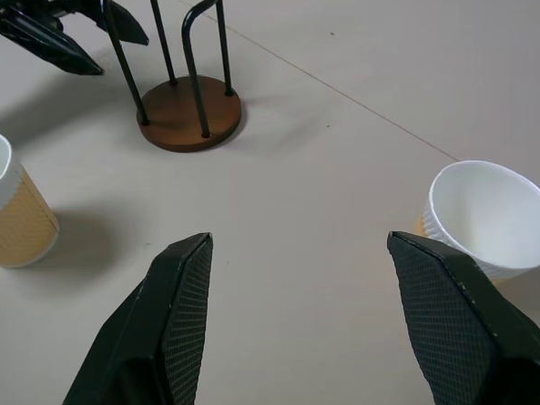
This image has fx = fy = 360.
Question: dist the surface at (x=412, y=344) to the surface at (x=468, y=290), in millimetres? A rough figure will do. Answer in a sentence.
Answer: The segment joining the surface at (x=412, y=344) and the surface at (x=468, y=290) has a length of 27 mm.

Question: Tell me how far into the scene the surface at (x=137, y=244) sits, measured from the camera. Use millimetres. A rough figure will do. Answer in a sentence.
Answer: The surface at (x=137, y=244) lies at roughly 283 mm from the camera.

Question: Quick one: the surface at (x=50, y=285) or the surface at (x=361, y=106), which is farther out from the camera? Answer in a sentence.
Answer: Between the surface at (x=361, y=106) and the surface at (x=50, y=285), the greater distance from the camera belongs to the surface at (x=361, y=106).

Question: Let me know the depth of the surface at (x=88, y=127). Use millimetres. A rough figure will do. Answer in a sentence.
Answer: The scene depth at the surface at (x=88, y=127) is 356 mm.

